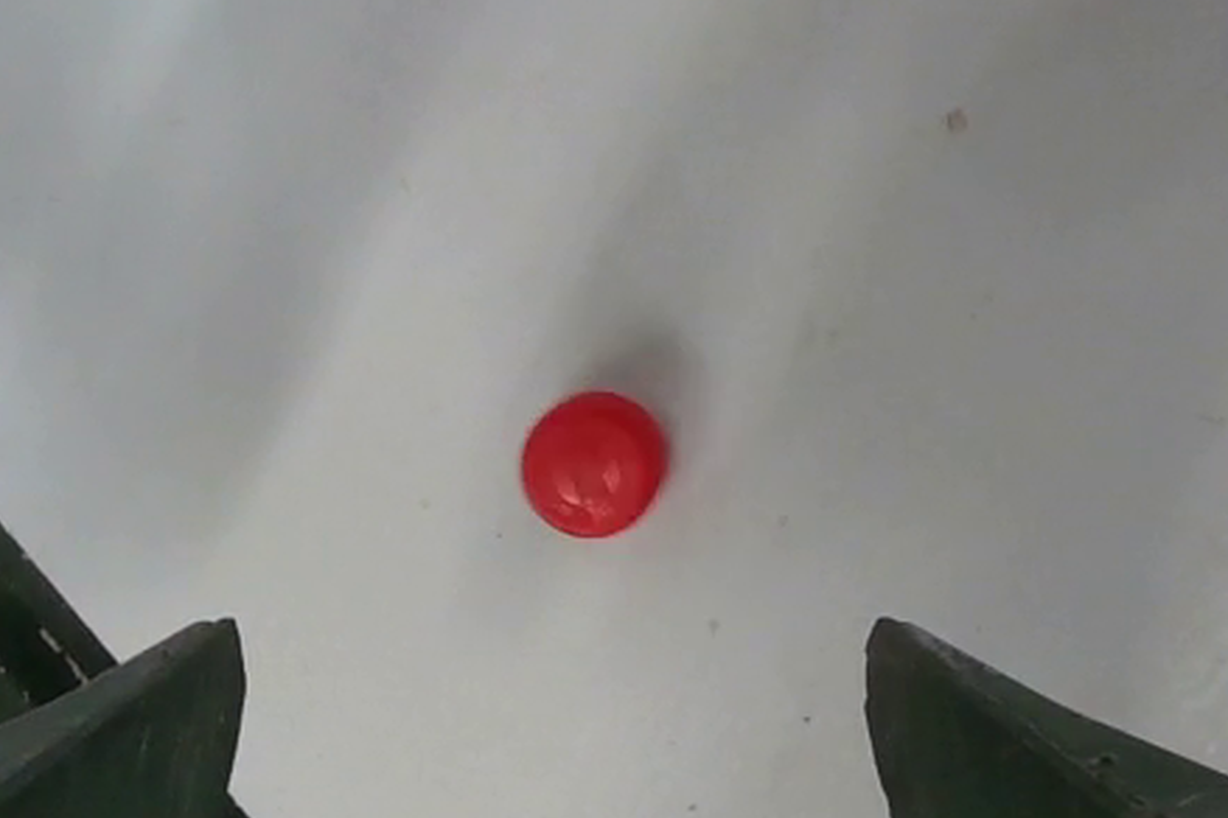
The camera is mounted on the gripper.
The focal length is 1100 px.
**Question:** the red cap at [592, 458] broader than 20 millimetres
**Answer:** yes

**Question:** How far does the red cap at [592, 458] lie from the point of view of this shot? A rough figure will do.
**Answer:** 0.24 metres

